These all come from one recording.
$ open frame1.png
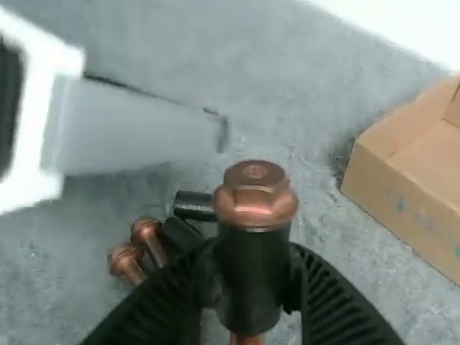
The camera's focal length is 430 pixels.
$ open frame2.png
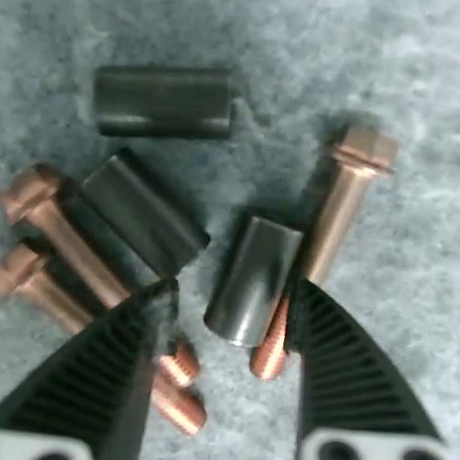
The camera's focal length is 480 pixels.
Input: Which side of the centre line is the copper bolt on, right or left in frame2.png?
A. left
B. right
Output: A. left
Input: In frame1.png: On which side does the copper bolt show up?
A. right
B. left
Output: B. left
